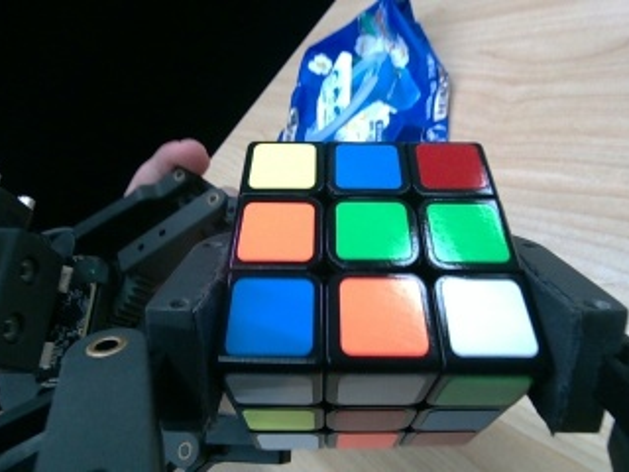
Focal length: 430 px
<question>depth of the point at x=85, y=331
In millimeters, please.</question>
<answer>It's 149mm away.</answer>
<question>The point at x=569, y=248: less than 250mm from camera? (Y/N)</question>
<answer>Y</answer>
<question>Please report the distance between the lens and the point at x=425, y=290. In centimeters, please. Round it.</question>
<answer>8cm from the camera.</answer>
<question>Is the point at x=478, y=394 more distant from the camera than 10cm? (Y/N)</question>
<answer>N</answer>
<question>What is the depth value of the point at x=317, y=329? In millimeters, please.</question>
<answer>75mm from the camera.</answer>
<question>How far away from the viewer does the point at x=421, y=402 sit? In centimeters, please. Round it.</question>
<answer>Depth: 8cm.</answer>
